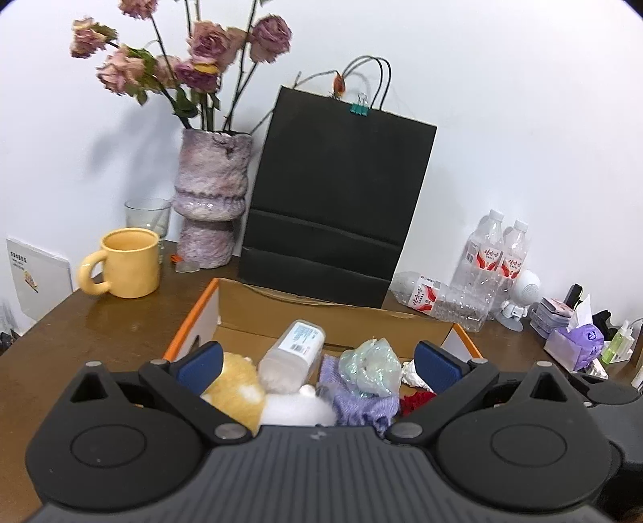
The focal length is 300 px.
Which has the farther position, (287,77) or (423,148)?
(287,77)

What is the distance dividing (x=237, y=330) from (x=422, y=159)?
36.4 cm

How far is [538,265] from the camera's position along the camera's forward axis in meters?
0.591

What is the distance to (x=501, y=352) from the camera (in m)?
0.476

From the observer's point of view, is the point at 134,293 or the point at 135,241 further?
the point at 135,241

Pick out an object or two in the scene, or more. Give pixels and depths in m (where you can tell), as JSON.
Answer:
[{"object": "white plastic jar", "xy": [297, 346], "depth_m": 0.281}, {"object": "black paper bag", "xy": [334, 201], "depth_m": 0.455}, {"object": "orange-edged cardboard box", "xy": [193, 318], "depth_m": 0.273}, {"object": "purple tissue pack", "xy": [575, 346]}, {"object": "yellow mug", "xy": [129, 262], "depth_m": 0.356}, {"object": "purple cloth", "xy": [362, 402], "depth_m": 0.284}]

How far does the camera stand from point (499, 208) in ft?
1.797

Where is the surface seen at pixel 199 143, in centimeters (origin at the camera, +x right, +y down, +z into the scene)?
(-18.5, -19.5, 41.1)

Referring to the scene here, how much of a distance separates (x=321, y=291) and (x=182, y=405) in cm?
43.7

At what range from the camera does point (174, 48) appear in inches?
17.16

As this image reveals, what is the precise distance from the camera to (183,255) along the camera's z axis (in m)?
0.505

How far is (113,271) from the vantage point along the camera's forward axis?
353mm

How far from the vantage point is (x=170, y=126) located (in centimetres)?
51.9

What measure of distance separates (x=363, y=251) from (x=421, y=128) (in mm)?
217

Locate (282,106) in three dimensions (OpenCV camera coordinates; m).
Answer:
(-0.055, -0.245, 0.402)

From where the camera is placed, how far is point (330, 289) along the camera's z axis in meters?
0.502

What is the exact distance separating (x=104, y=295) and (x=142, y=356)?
0.498 ft

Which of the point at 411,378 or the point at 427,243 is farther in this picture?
the point at 427,243
